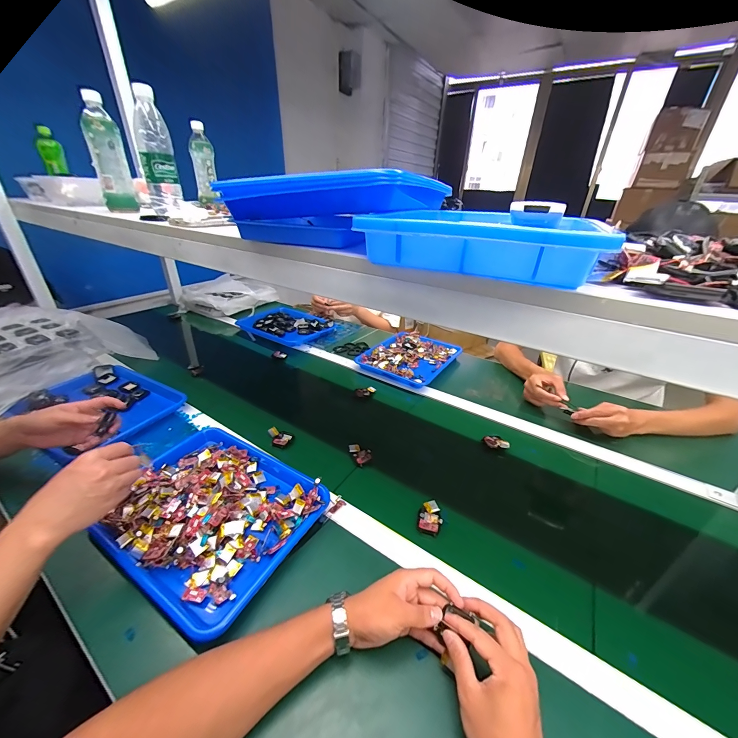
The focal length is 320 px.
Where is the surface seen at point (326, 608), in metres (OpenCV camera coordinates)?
(-0.049, 0.278, 0.369)

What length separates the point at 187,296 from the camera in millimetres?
1306

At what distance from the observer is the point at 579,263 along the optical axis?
0.248 meters

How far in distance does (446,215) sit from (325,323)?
0.724 meters

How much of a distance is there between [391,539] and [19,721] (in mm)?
564

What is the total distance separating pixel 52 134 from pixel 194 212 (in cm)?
78.6

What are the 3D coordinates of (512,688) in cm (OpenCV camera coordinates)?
(13.1, 29.2, 29.0)

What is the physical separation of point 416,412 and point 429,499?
26.7 centimetres

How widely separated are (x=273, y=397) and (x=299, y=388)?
0.236 m

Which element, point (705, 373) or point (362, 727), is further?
point (362, 727)

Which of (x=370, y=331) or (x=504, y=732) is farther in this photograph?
(x=370, y=331)

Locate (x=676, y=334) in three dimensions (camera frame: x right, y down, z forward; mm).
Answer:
(223, -25, 230)

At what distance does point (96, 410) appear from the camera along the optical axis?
549mm

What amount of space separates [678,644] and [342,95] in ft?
9.841

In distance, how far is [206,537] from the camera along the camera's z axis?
17.90 inches

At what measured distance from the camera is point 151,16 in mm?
1061

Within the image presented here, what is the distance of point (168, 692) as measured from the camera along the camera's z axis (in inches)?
11.44

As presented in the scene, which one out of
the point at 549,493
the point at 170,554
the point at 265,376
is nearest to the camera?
the point at 170,554

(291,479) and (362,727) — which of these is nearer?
(362,727)

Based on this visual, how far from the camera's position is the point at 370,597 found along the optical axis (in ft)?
1.189

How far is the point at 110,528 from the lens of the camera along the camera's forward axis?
1.521ft

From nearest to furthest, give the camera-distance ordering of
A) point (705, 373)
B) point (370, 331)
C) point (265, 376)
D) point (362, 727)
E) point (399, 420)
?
point (705, 373) < point (362, 727) < point (399, 420) < point (370, 331) < point (265, 376)

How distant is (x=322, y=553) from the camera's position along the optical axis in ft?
1.645
